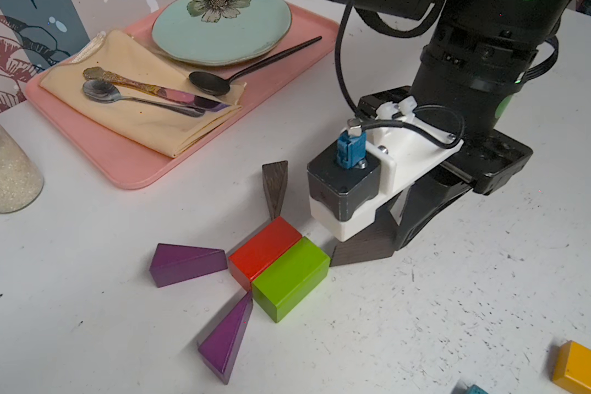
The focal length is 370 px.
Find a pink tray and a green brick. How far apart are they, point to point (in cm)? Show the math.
Pink tray: at (127, 161), depth ≈ 41.5 cm
Green brick: at (296, 271), depth ≈ 29.6 cm
Difference in the image plane ≈ 20.2 cm
Depth difference = 41.5 - 29.6 = 11.9 cm
Total distance = sqrt(difference in the image plane^2 + depth difference^2) = sqrt(20.2^2 + 11.9^2) = 23.4 cm
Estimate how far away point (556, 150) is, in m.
0.386
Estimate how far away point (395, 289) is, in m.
0.313
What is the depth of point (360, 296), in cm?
31.2
